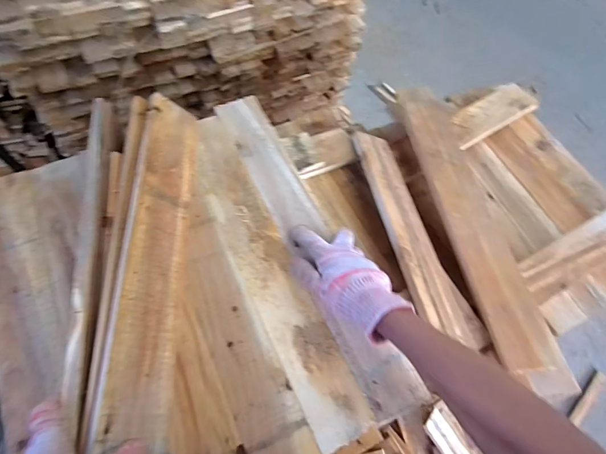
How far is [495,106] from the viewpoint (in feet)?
2.62

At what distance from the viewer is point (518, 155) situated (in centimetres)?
77.9

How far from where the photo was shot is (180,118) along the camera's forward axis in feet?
1.88

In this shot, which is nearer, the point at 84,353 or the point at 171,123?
the point at 84,353

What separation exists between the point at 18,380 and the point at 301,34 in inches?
42.98

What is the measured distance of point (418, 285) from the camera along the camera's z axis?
0.52 metres

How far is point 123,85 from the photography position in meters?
1.00

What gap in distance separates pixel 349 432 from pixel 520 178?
0.61 metres

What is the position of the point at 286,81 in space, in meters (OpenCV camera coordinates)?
(-0.058, -0.500, 1.277)

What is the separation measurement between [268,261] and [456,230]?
0.31 metres

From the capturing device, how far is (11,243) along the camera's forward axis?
495mm

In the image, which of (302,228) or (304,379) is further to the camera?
(302,228)

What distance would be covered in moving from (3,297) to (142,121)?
279 millimetres

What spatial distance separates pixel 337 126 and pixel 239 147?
209 mm

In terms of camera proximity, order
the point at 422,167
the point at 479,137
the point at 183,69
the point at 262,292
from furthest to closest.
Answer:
the point at 183,69 > the point at 479,137 > the point at 422,167 > the point at 262,292

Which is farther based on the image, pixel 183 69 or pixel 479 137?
pixel 183 69

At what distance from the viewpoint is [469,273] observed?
56.9 cm

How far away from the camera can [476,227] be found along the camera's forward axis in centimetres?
60.0

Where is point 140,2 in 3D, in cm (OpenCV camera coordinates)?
(-37.4, -51.7, 85.5)

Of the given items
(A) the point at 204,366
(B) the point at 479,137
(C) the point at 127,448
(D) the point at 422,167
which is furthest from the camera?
(B) the point at 479,137

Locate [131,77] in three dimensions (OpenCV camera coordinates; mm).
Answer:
(-460, -403, 999)

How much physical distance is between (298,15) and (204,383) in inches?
40.58

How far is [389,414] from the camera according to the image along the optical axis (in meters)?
0.43
